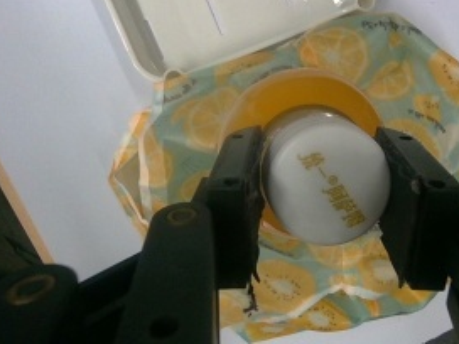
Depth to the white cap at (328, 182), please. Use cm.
Estimated at 8.8 centimeters.

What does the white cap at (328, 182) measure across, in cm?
Looks like 3.1 centimeters.

